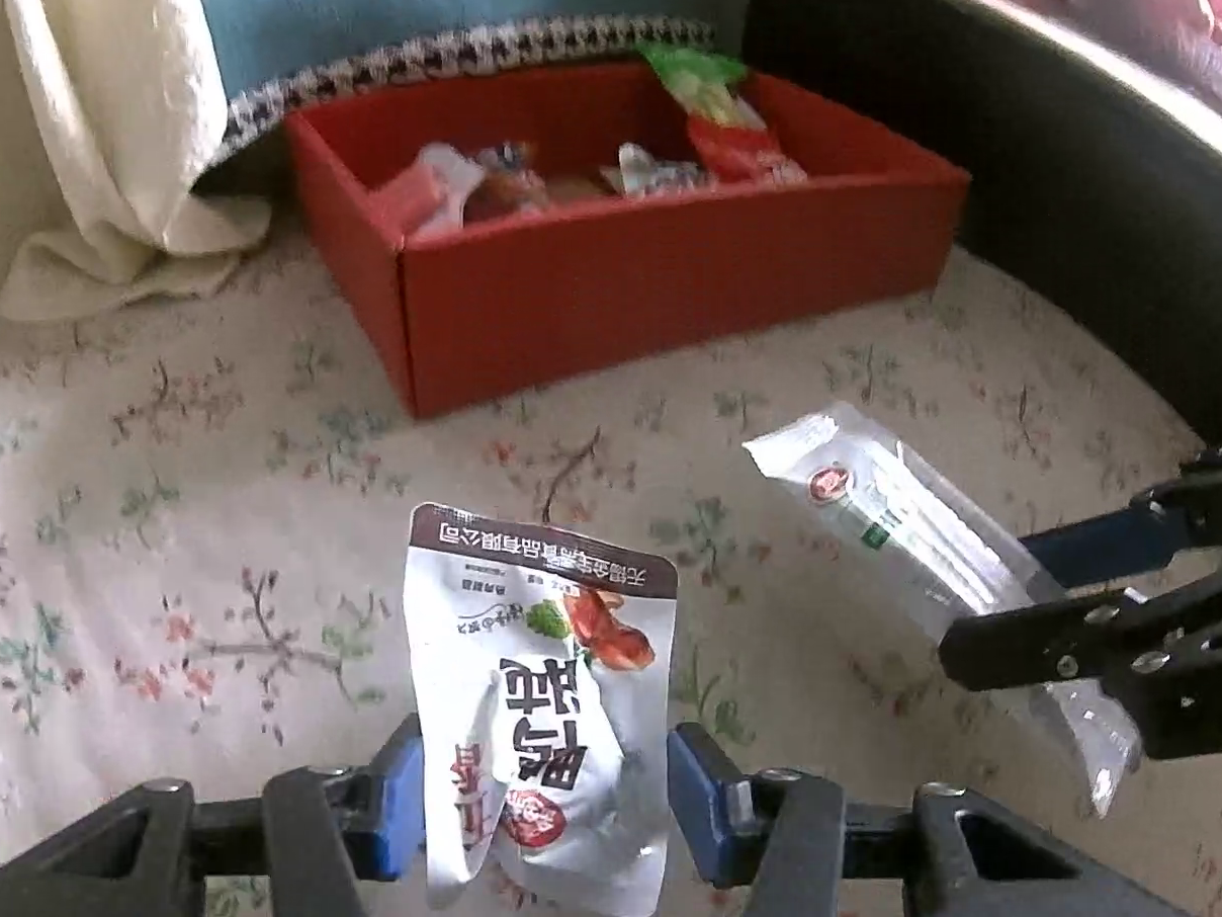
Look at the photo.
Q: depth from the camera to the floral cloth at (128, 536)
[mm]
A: Depth: 227 millimeters.
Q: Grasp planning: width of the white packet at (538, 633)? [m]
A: Somewhere near 0.051 meters.
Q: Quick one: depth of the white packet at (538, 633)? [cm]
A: I'd say 16.0 centimeters.
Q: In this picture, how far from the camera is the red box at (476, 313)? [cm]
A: It's roughly 23.7 centimeters from the lens.
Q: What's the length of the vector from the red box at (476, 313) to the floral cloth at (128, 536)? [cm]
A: The distance is about 14.0 centimeters.
